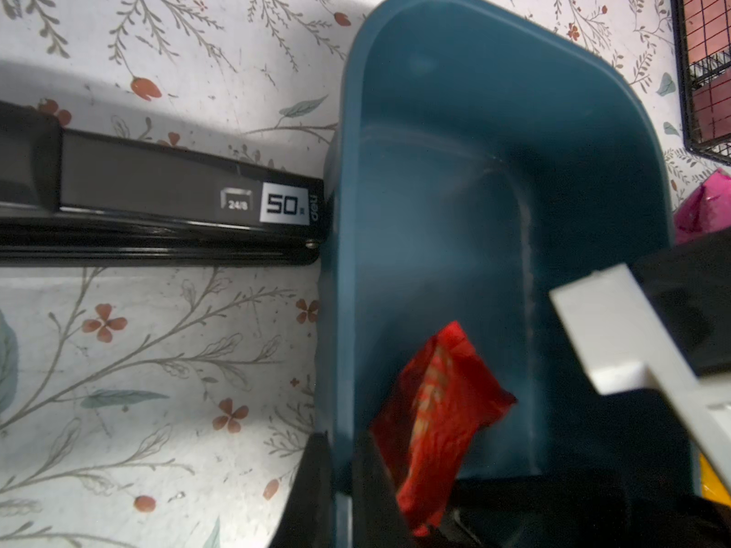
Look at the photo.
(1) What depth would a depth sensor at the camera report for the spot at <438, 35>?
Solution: roughly 12.1 centimetres
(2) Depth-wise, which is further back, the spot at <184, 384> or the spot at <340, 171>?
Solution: the spot at <184, 384>
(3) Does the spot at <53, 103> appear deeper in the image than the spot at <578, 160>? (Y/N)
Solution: N
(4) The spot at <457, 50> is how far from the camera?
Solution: roughly 13.1 centimetres
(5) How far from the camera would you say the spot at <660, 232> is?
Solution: roughly 15.6 centimetres
